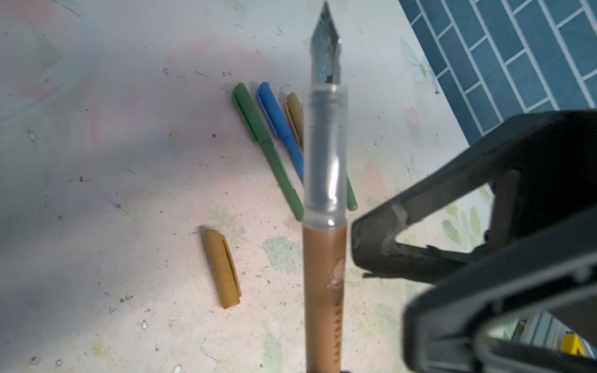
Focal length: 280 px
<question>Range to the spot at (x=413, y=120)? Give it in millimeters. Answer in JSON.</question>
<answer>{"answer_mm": 453}</answer>
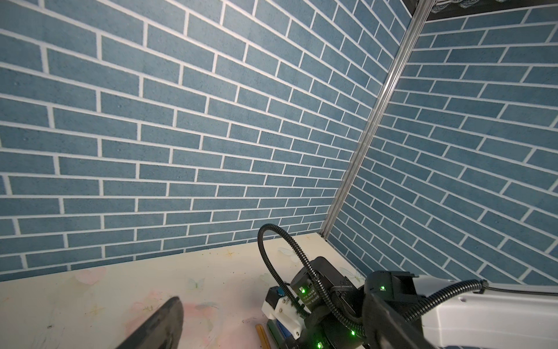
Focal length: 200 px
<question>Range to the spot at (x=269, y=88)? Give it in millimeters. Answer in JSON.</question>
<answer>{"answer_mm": 504}</answer>
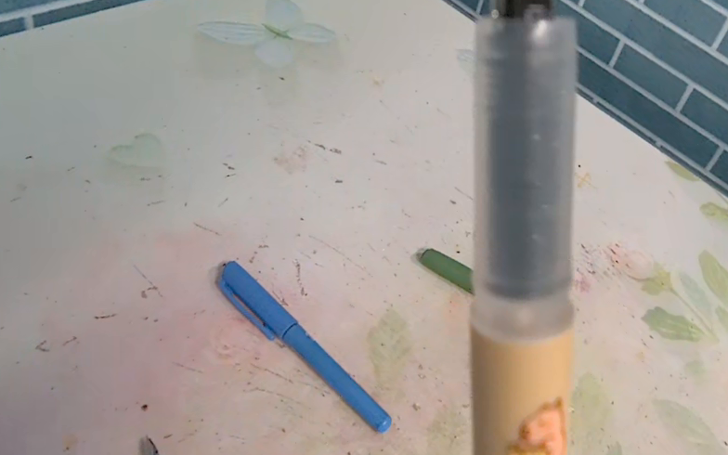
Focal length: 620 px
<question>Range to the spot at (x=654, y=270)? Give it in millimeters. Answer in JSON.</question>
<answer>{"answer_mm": 477}</answer>
